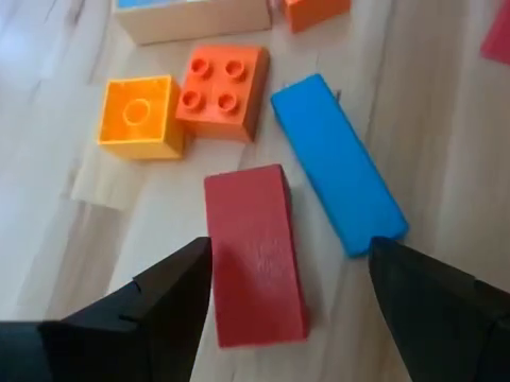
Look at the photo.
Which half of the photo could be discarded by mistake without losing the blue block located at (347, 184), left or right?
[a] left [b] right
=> a
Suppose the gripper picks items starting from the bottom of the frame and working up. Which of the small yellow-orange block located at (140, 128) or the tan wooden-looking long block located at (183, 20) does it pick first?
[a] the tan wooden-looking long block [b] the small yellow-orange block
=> b
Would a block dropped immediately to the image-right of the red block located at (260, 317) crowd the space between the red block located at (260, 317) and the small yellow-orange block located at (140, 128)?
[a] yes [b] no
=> b
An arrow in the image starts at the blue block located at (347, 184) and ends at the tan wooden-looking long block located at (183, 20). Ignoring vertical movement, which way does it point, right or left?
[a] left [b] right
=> a
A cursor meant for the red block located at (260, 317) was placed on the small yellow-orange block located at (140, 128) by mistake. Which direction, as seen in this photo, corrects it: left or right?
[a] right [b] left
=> a
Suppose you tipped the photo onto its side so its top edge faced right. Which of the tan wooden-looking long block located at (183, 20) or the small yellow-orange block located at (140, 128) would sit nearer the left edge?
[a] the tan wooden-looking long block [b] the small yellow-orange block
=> b
